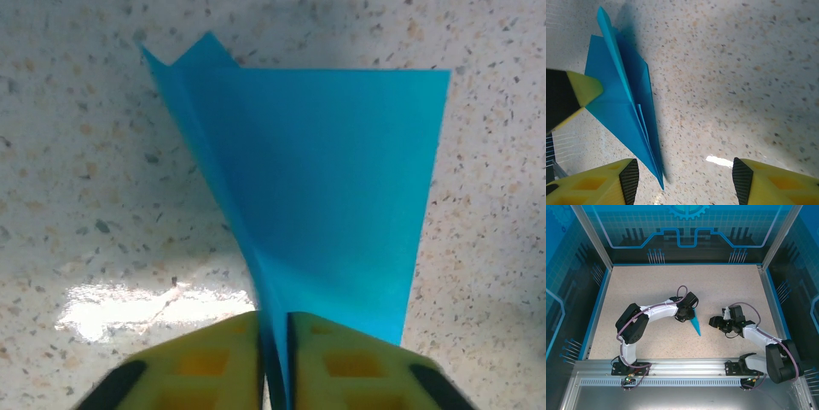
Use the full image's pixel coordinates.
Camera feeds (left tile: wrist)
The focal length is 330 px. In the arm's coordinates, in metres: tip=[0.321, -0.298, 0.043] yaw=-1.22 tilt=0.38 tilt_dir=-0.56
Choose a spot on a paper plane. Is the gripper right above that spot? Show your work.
Paper plane: pixel (341, 189)
Where the gripper would land: (252, 279)
Error right in the picture: about 0.033 m
Error up in the picture: about 0.033 m
Picture right, in the arm's axes = (cos(yaw), sin(yaw)) = (cos(-1.22), sin(-1.22)) = (0.344, -0.939)
Picture up, in the arm's axes = (-sin(yaw), cos(yaw)) = (0.939, 0.344)
Move = error right * picture right + error up * picture up = 0.033 * (0.344, -0.939) + 0.033 * (0.939, 0.344) = (0.042, -0.020) m
Goal = tip + move = (0.321, -0.298) + (0.042, -0.020) = (0.363, -0.318) m
Distance to move = sqrt(0.042^2 + (-0.020)^2) = 0.047 m
Lined up (within 0.02 m)? 0.047 >= 0.02, so no
